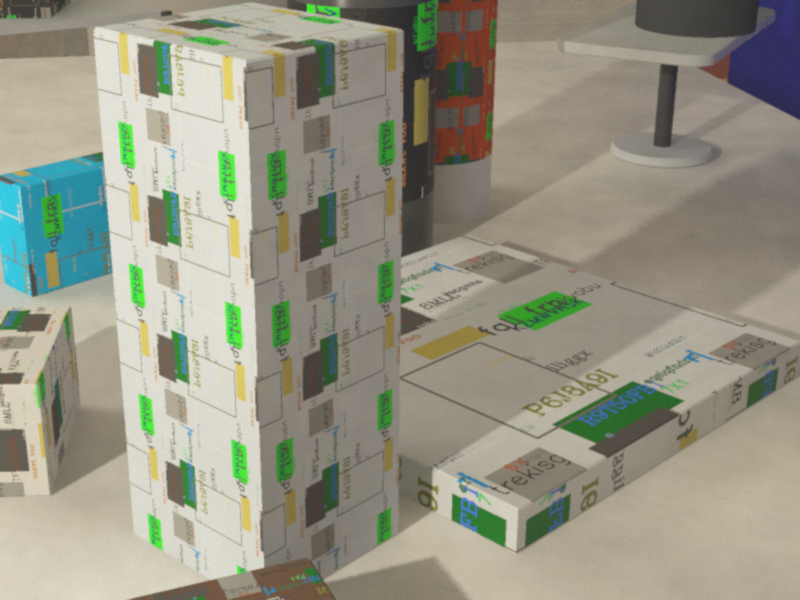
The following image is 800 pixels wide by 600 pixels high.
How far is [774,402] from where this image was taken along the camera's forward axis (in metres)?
0.61

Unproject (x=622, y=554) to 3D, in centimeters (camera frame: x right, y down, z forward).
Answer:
(8.5, 9.8, 49.4)

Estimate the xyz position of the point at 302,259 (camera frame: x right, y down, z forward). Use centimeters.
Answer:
(-3.2, -1.3, 42.2)

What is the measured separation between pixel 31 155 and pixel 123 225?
57.6 centimetres

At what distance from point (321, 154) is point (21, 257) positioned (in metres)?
0.36

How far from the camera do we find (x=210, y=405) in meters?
0.44

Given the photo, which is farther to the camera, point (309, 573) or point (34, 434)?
point (34, 434)

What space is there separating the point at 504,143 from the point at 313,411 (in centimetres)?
61.7

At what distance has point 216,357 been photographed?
0.43 metres

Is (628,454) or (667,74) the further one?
(667,74)

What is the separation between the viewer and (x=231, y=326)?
0.42 meters

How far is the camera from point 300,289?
42.5 cm

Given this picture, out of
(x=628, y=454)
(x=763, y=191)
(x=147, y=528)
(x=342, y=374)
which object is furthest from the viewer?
(x=763, y=191)

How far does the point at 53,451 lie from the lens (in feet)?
1.76

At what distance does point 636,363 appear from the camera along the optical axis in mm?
605

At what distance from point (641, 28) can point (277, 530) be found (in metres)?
0.61

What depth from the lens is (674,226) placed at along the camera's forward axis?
33.39 inches

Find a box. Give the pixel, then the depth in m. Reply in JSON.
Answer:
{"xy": [555, 385], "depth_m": 0.583}
